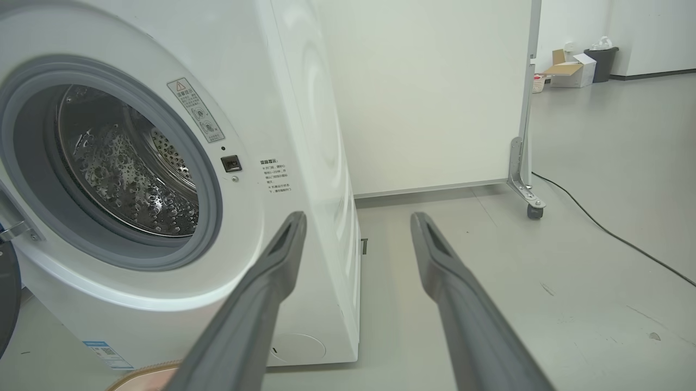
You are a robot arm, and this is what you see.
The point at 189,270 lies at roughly 17in from the camera.
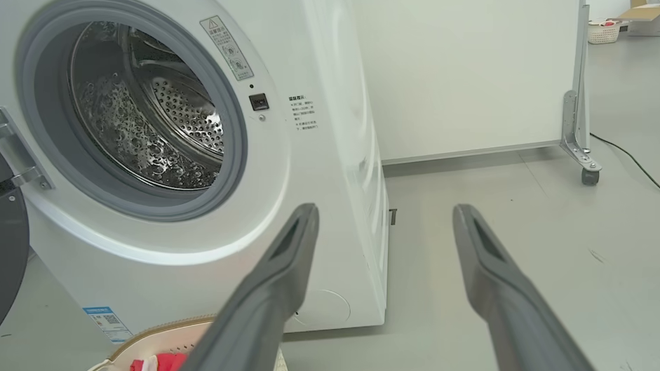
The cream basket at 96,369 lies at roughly 21in from the camera.
